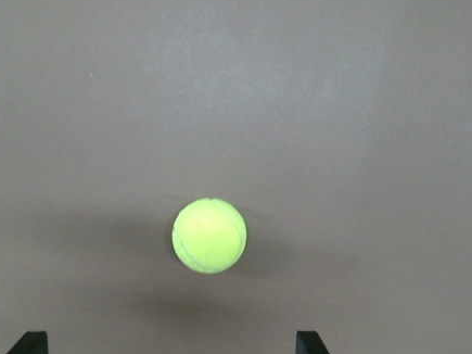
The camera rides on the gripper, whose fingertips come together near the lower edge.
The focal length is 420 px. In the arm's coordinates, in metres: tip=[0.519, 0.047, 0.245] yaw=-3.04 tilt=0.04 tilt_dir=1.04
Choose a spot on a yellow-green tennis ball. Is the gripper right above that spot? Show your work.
Yellow-green tennis ball: pixel (209, 231)
Spot straight below the gripper: (193, 225)
Offset right in the image ~ 0.014 m
Offset up in the image ~ -0.005 m
Image right, in the arm's axes = (cos(yaw), sin(yaw)) = (cos(-3.04), sin(-3.04)) = (-0.995, -0.101)
Image up, in the arm's axes = (-sin(yaw), cos(yaw)) = (0.101, -0.995)
Move = offset right * image right + offset up * image up = 0.014 * (-0.995, -0.101) + (-0.005) * (0.101, -0.995) = (-0.014, 0.004) m
New position = tip + move = (0.519, 0.047) + (-0.014, 0.004) = (0.505, 0.051) m
Length of the move = sqrt((-0.014)**2 + 0.004**2) = 0.015 m
Lined up (within 0.02 m)? 0.015 < 0.02, so yes
